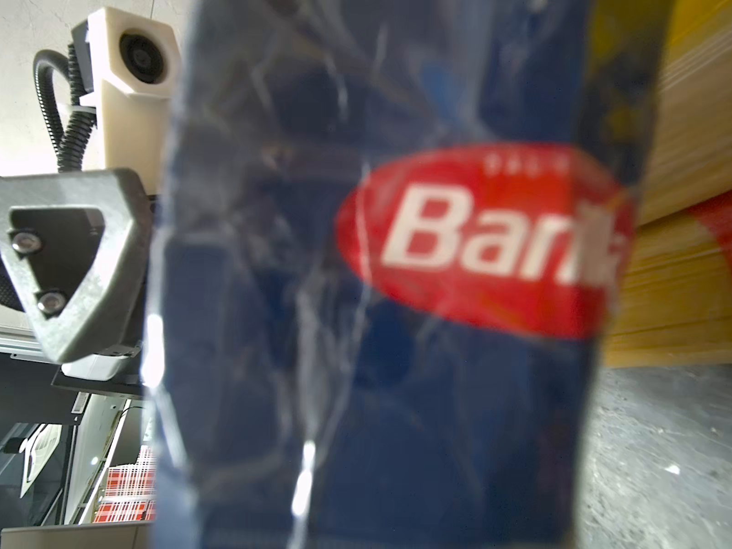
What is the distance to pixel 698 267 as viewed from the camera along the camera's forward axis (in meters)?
0.151

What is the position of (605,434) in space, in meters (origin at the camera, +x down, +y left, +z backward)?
(0.092, -0.147, -0.191)

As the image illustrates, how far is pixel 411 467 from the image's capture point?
67 mm

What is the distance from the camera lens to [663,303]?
16.1 centimetres

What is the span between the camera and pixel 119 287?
0.094 meters

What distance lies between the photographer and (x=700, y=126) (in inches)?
5.97

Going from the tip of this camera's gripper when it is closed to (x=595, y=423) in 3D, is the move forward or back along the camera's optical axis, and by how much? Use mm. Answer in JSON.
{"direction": "forward", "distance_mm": 103}

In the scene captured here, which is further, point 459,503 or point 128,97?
point 128,97

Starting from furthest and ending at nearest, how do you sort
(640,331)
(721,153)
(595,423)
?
(595,423)
(640,331)
(721,153)

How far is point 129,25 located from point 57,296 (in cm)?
12.6

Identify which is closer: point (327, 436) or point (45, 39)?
point (327, 436)

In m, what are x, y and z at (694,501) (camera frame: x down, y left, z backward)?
(0.104, -0.162, -0.154)

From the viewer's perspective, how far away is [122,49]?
0.145m

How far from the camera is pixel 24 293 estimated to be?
102mm

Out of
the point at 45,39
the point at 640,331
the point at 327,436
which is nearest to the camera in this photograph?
the point at 327,436

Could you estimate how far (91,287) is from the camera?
0.094 meters

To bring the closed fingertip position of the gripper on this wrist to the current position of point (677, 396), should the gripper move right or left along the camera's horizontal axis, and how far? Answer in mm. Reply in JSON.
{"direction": "right", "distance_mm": 170}

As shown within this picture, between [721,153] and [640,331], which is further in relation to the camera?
[640,331]

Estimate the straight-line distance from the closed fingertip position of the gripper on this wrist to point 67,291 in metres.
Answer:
0.114

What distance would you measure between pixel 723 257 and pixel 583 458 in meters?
0.128

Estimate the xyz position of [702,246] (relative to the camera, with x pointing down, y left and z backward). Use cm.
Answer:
(-1.3, -16.2, -15.1)

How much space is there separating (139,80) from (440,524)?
20.8 centimetres

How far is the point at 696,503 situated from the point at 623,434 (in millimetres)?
36

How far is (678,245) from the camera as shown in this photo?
158mm

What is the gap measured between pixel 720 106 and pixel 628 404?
15.1 cm

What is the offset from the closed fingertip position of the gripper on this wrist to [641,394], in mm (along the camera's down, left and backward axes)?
(15, -162, -86)

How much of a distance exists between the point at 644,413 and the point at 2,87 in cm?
85.3
